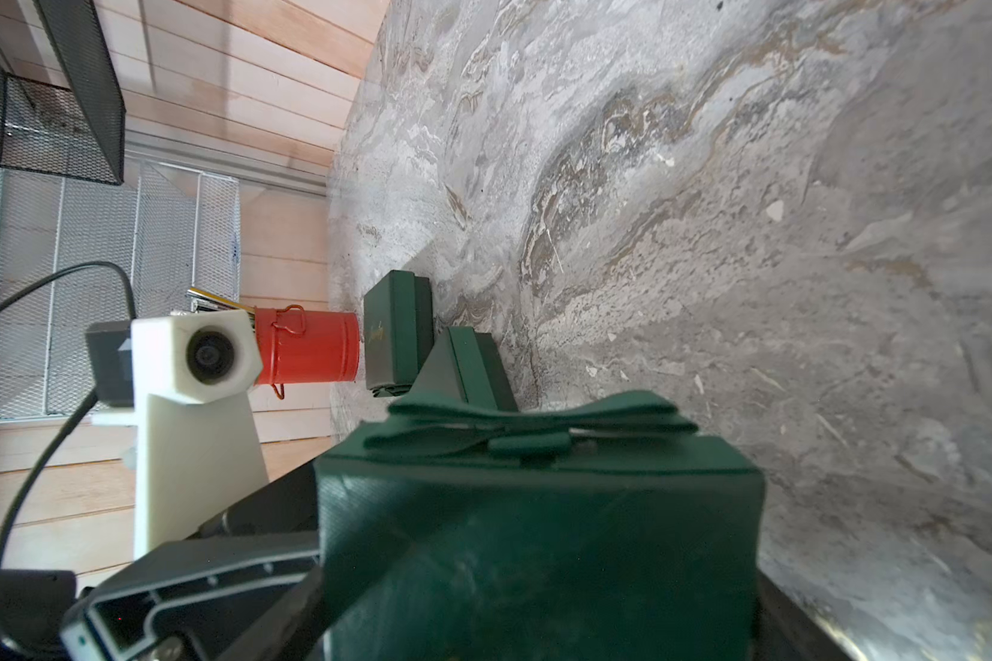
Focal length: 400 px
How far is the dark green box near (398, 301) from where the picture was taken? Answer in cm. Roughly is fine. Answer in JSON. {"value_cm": 32}
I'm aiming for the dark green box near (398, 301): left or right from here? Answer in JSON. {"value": "left"}
